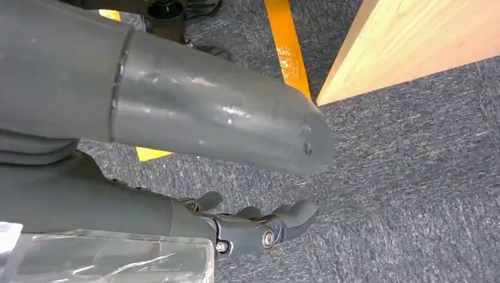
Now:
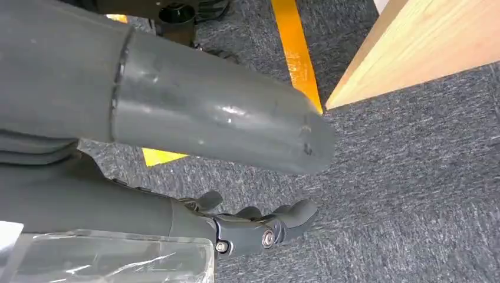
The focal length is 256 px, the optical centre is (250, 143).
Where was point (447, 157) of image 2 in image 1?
[434, 153]
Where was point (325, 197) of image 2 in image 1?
[315, 192]
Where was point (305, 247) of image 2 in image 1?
[295, 241]
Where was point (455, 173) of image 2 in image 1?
[441, 169]
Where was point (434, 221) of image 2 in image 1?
[420, 215]
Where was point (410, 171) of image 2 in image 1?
[398, 167]
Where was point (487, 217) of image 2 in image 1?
[471, 212]
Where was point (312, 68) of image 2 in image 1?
[304, 64]
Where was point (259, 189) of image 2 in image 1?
[250, 184]
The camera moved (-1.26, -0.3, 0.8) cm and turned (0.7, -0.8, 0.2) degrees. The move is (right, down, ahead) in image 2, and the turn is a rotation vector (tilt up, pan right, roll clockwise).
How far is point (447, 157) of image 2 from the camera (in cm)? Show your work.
In image 1: (434, 153)
Lens distortion: small
With the camera's turn undone = (434, 153) rotated by (-0.7, 0.8, -0.2) degrees = (440, 156)
Parallax in x = 440 - 447 = -7 px, too small to triangulate
Estimated depth: about 63.1 cm
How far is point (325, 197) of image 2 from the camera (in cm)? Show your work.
In image 1: (315, 192)
Lens distortion: small
With the camera's turn undone = (315, 192) rotated by (-0.7, 0.8, -0.2) degrees = (319, 195)
Parallax in x = 319 - 325 = -6 px, too small to triangulate
Estimated depth: about 68.5 cm
